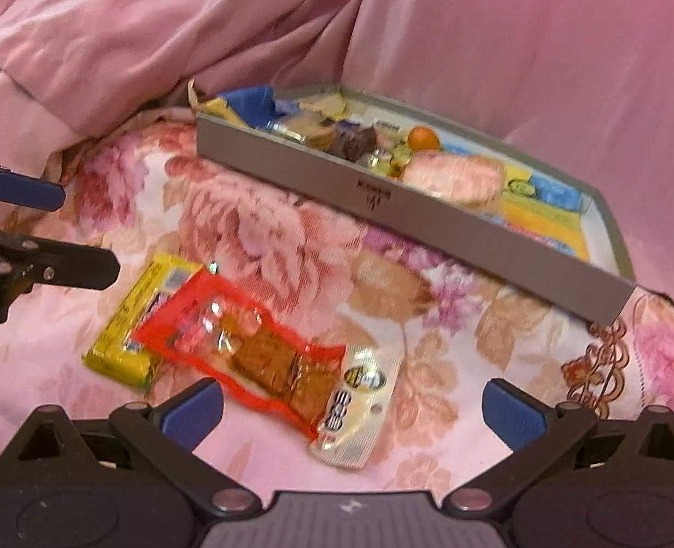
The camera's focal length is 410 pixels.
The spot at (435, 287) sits 25.1 cm from the camera.
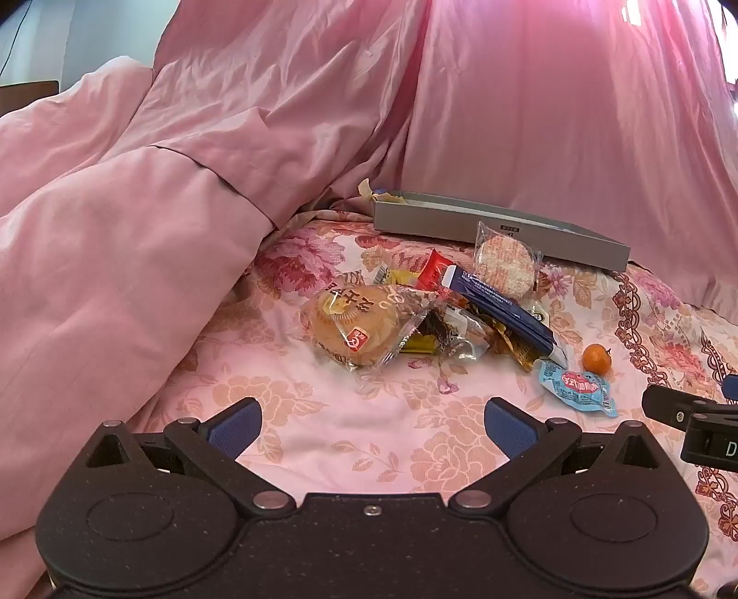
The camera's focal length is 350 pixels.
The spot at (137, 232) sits 21.5 cm from the camera.
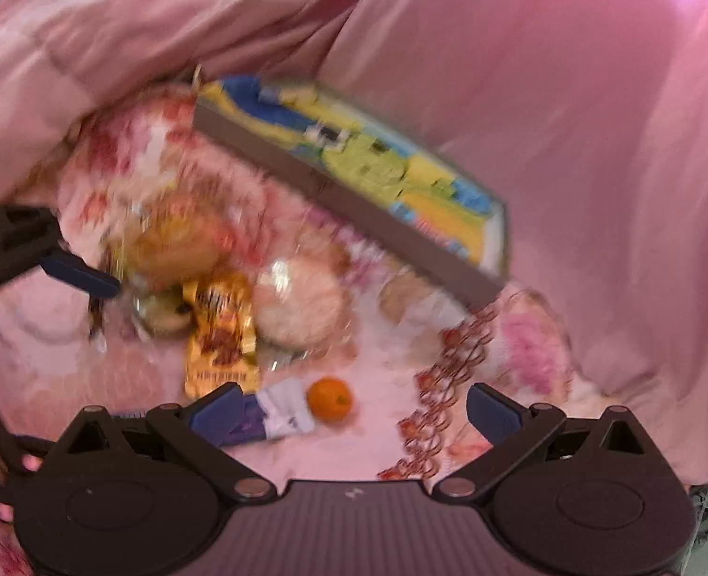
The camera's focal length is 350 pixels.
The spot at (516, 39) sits 34.2 cm from the camera.
